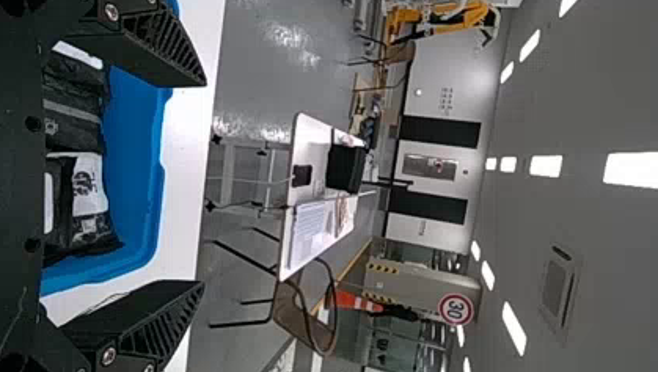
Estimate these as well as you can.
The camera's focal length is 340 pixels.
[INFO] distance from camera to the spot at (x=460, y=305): 15.1 feet
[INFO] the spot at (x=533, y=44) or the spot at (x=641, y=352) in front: the spot at (x=641, y=352)
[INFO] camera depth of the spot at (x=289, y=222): 3.9 feet
